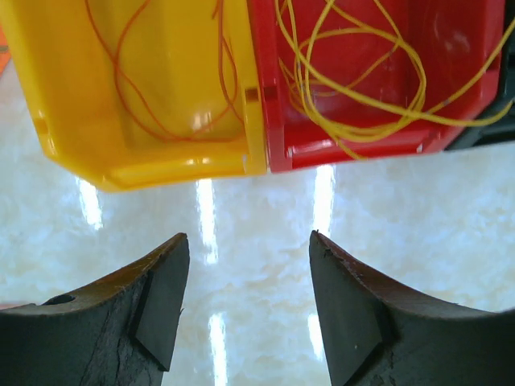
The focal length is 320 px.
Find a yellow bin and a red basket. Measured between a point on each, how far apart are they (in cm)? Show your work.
Yellow bin: pixel (142, 90), depth ≈ 23.2 cm
Red basket: pixel (455, 34), depth ≈ 16.2 cm
Offset across the image ≈ 18.8 cm
Depth offset = 23.2 − 16.2 = 7.0 cm
Total distance = √(offset across the image² + depth offset²) = √(18.8² + 7.0²) = 20.1 cm
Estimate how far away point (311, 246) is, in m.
0.144
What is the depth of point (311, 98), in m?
0.218
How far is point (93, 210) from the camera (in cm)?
26.7
